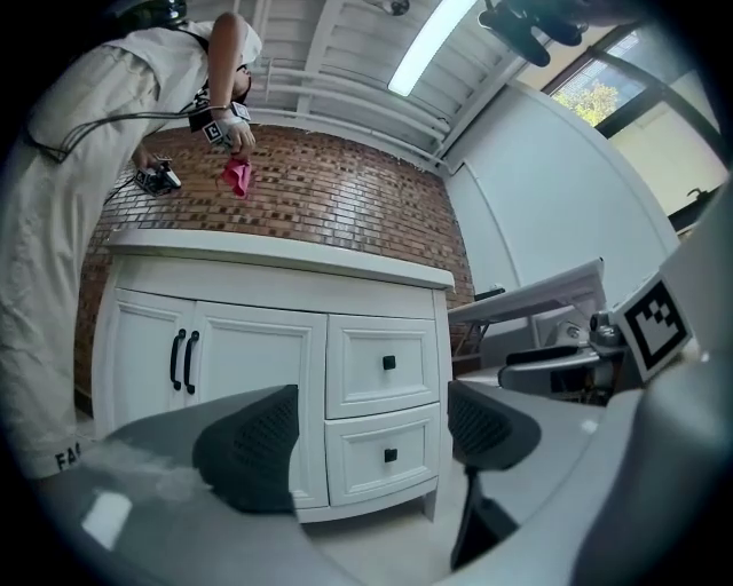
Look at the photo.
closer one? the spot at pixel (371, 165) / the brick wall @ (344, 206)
That would be the brick wall @ (344, 206).

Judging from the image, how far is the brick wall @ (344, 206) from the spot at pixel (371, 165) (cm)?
60.2 cm

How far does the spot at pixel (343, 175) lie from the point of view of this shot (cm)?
I'd estimate 113.0 cm.

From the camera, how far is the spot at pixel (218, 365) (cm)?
That's 26.7 cm.

